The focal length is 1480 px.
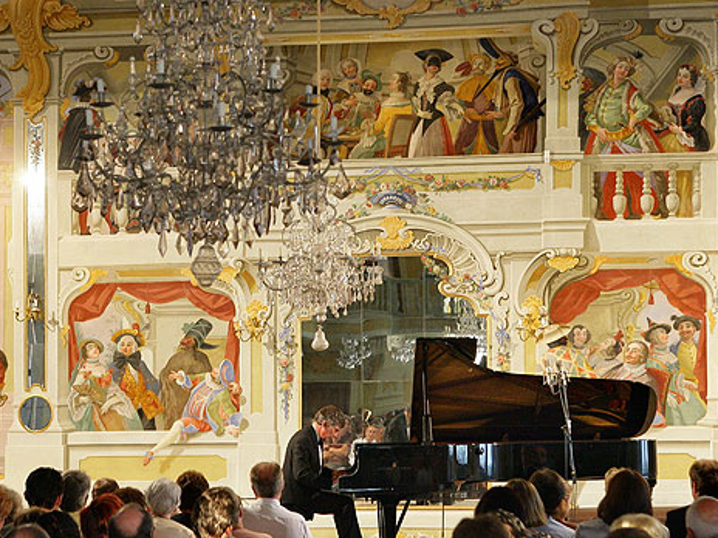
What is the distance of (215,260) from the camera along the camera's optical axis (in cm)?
982

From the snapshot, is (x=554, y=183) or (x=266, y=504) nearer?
(x=266, y=504)

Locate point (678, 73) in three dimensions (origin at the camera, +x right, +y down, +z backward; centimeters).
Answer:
(330, -202, -1550)

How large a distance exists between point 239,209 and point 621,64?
765 cm

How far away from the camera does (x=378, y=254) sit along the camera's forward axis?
15319mm

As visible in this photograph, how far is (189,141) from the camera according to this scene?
8829 millimetres

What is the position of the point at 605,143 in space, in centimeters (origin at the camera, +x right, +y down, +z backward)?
(255, -131, -1548)

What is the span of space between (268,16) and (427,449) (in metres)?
3.64

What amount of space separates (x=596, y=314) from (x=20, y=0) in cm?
698

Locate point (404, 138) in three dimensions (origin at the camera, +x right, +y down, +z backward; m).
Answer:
(0.48, -1.39, -15.81)

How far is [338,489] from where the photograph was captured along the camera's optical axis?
11285mm

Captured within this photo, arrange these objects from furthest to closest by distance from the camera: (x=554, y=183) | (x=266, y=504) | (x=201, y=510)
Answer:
1. (x=554, y=183)
2. (x=266, y=504)
3. (x=201, y=510)

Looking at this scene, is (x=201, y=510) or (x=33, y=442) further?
(x=33, y=442)

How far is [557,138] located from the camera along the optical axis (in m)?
15.4

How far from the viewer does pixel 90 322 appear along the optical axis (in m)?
15.8

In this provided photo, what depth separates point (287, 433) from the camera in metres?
15.5

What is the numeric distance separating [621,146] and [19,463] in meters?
7.14

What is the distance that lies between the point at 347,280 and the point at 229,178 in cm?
409

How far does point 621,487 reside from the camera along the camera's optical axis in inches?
281

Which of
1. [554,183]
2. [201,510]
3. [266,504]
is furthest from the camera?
[554,183]

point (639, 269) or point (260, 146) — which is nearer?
point (260, 146)

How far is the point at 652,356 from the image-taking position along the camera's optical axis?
15318mm

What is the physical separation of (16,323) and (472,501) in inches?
205
